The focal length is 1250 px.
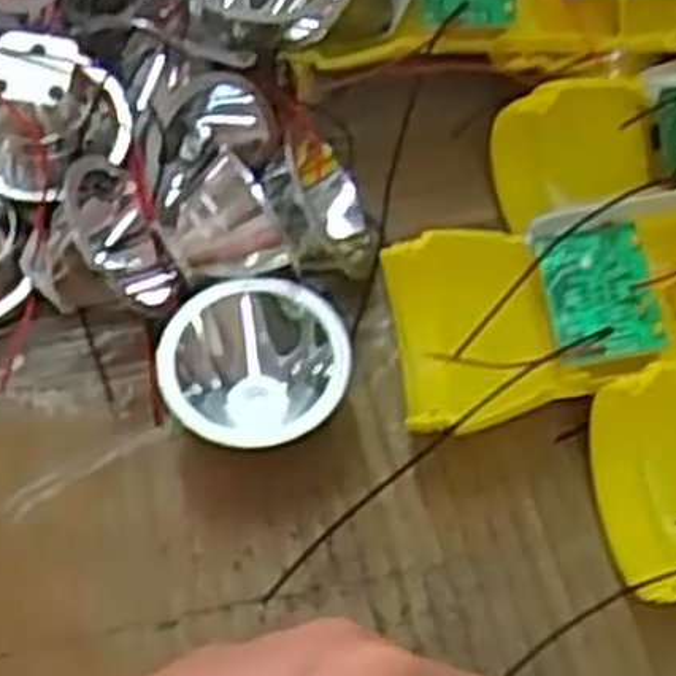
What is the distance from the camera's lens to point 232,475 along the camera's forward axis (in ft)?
1.01

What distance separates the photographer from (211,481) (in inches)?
12.16

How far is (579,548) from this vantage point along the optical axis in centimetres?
28.9

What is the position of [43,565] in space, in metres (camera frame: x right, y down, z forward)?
(-0.068, 0.053, 0.298)

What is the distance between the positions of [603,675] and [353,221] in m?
0.13

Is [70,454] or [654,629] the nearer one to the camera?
[654,629]

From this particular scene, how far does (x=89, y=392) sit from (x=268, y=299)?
0.05m

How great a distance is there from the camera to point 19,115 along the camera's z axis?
1.001 ft

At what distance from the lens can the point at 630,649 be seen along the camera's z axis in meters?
0.28

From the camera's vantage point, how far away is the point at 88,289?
0.31m

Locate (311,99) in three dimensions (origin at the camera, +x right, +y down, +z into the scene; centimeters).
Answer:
(-0.7, -6.3, 32.5)

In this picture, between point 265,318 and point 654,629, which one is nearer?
point 654,629

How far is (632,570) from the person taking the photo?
10.80 inches

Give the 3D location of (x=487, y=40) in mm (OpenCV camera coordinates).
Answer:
(38, -75, 310)

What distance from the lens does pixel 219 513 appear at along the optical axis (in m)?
0.30

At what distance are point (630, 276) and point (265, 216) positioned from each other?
0.09 meters

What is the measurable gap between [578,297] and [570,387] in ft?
0.07

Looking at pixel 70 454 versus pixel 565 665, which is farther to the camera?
pixel 70 454

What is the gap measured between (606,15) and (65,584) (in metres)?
0.19

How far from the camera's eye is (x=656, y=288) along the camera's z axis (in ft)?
0.93

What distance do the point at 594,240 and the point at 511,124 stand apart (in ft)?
0.12
